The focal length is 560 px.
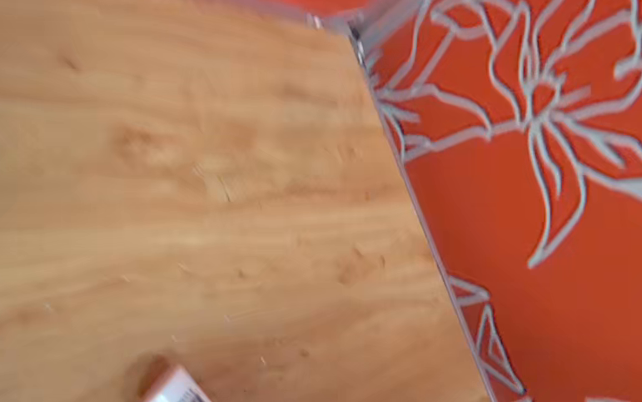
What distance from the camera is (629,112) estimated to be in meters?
0.64

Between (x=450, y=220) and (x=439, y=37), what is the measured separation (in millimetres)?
219

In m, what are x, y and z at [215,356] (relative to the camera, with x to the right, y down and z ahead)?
(-0.079, 0.109, 0.398)

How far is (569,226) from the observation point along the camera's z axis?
677 millimetres

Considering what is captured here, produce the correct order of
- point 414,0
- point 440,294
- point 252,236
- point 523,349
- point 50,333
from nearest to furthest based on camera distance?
point 50,333 < point 252,236 < point 440,294 < point 523,349 < point 414,0

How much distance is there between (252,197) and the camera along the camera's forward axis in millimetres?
500

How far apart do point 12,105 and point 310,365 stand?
0.29 m

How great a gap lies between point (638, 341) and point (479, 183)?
0.800ft

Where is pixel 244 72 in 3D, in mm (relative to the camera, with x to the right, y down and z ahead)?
(-78, -114, 571)

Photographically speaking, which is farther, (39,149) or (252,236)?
(252,236)

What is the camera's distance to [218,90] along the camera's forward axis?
1.740 feet

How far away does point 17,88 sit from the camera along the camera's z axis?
37.7cm

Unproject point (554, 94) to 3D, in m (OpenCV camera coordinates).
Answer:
(0.260, -0.105, 0.687)

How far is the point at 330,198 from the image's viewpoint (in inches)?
23.00

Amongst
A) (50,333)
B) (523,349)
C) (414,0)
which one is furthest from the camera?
(414,0)

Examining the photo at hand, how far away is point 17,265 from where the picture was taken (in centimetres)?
32.2

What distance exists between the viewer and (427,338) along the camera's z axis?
603mm

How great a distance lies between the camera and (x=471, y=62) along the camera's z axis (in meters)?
0.75

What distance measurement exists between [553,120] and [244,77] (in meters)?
0.36

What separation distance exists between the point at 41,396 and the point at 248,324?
17.2cm

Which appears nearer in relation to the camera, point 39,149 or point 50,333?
point 50,333

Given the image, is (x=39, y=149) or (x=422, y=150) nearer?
(x=39, y=149)

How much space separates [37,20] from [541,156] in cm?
54.8
